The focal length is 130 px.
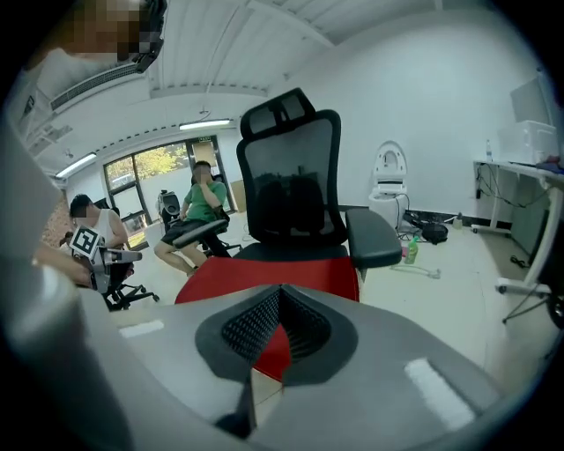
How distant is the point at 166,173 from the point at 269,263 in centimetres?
421.8

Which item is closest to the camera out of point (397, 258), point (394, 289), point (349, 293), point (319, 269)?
point (397, 258)

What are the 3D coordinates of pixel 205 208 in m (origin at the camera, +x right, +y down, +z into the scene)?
(-0.774, -0.141, 1.222)

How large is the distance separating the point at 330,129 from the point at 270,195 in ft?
1.240

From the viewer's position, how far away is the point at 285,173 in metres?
0.557

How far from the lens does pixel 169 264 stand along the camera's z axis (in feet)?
3.254

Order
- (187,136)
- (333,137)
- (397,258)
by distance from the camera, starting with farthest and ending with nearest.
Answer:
(187,136) → (333,137) → (397,258)

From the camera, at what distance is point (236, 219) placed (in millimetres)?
3203

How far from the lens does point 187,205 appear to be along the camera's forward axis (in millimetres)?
1419

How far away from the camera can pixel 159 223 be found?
85.88 inches

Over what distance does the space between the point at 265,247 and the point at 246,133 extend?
0.566m

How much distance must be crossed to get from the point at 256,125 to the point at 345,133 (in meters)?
1.681

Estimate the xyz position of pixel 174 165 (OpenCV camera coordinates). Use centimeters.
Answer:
(-301.7, -158.9, 291.4)

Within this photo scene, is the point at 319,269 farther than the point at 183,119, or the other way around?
the point at 183,119

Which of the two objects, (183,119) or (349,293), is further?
(183,119)

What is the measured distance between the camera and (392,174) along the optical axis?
1221mm

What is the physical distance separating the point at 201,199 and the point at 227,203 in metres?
3.077

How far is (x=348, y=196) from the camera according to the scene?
78.02 inches

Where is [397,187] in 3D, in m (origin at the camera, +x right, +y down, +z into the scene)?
(1.281, -0.394, 1.190)

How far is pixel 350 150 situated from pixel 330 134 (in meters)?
1.607

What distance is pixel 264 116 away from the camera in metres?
0.523

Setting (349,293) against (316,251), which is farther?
(316,251)

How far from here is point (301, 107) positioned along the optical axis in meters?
0.436
